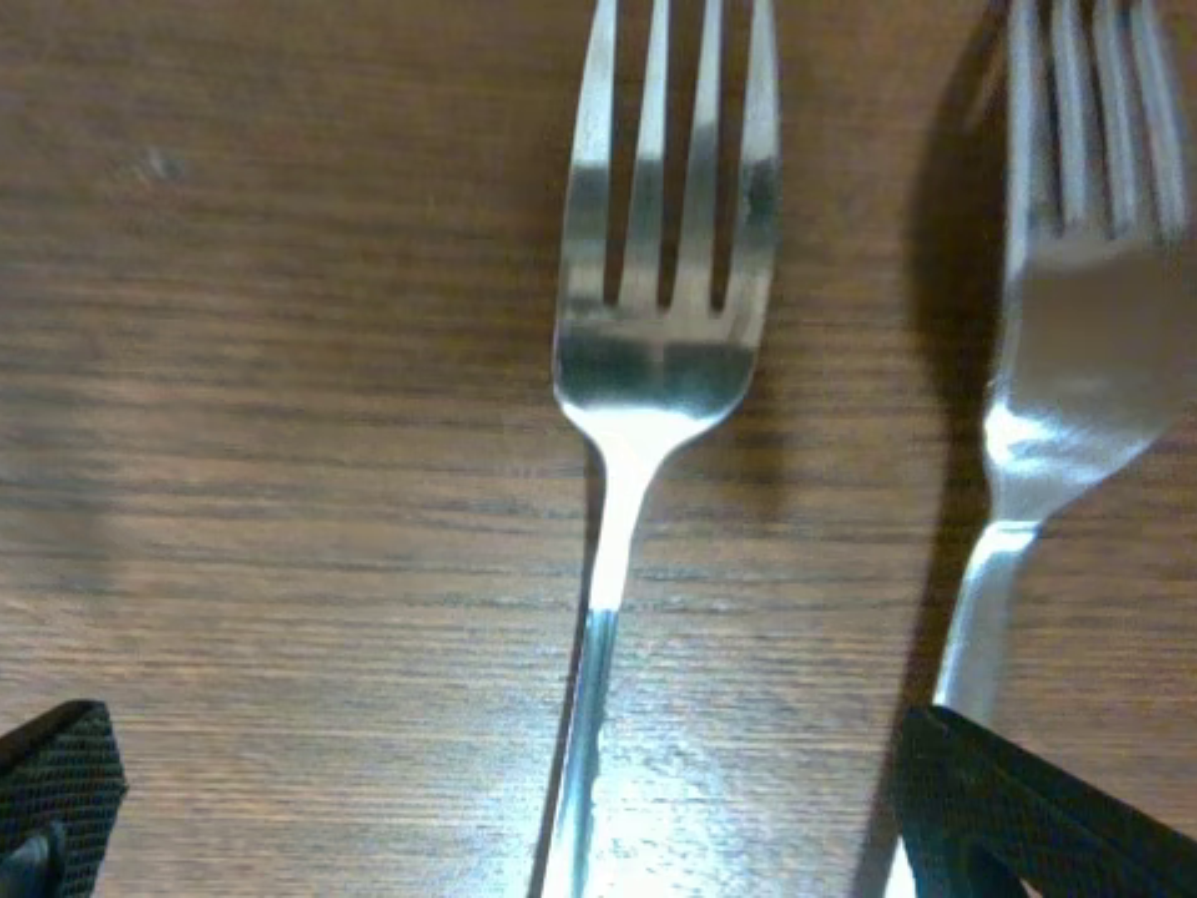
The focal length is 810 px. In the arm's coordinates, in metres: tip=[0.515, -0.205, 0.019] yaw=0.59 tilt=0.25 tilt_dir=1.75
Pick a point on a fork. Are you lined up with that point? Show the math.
Fork: pixel (1088, 390)
Spot straight below the gripper: (478, 649)
Error right in the picture ≈ 0.075 m
Error up in the picture ≈ 0.040 m
Picture right, in the arm's axes = (cos(yaw), sin(yaw)) = (cos(0.59), sin(0.59)) = (0.831, 0.556)
Picture up, in the arm's axes = (-sin(yaw), cos(yaw)) = (-0.556, 0.831)
Move = error right × picture right + error up × picture up = 0.075 × (0.831, 0.556) + 0.040 × (-0.556, 0.831) = (0.040, 0.075) m
New position = tip + move = (0.515, -0.205) + (0.040, 0.075) = (0.555, -0.130) m
Distance to move = √(0.040² + 0.075²) = 0.085 m
Lined up (within 0.02 m)? 0.085 ≥ 0.02, so no
